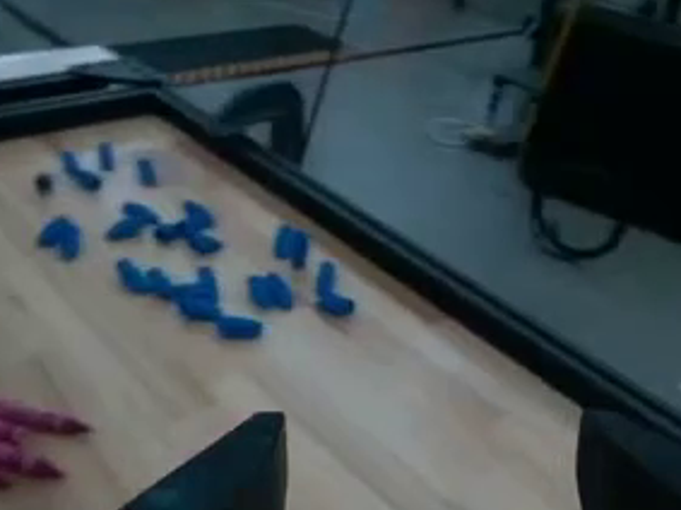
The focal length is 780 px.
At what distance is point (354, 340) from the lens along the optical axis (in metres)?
0.444

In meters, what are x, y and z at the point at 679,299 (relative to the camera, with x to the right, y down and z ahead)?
(0.929, 0.123, 2.106)

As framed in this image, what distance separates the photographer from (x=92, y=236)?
20.03 inches

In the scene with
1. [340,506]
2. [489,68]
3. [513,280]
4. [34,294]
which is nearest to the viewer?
[340,506]

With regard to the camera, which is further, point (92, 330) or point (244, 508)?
point (92, 330)

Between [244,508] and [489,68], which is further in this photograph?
[489,68]

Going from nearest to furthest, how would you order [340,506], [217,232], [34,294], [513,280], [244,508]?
[244,508] → [340,506] → [34,294] → [217,232] → [513,280]

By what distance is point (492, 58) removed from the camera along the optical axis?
3775 millimetres

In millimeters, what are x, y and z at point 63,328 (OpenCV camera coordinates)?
(-150, 40, 426)

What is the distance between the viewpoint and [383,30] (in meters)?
3.875

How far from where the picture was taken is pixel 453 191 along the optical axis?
2.529 meters

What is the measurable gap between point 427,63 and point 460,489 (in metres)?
3.433

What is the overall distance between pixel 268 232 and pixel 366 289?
0.293 ft

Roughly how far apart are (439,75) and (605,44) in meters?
1.334

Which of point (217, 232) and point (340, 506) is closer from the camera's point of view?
point (340, 506)

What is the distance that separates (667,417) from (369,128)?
2.592 meters

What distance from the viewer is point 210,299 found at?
1.480ft

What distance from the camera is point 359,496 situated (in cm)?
34.5

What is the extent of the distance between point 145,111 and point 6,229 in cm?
20.9

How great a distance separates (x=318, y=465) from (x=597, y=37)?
6.963 ft

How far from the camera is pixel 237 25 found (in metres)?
3.658

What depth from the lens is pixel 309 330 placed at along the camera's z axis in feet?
1.464

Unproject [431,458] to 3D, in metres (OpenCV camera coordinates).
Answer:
(0.044, 0.098, 0.369)
